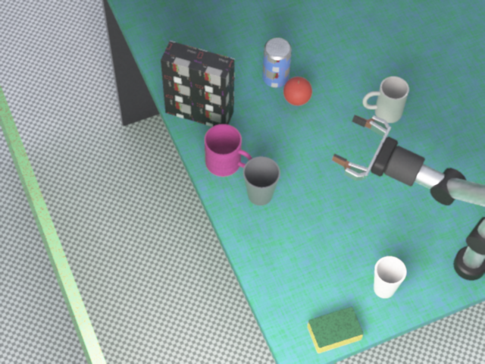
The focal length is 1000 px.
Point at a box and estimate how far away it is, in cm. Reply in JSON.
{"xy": [198, 84], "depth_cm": 227.9}
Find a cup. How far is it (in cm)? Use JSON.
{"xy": [261, 177], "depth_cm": 231.3}
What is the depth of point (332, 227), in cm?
228.3
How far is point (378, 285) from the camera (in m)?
2.15
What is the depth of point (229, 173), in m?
2.34
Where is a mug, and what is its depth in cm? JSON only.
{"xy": [223, 150], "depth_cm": 237.7}
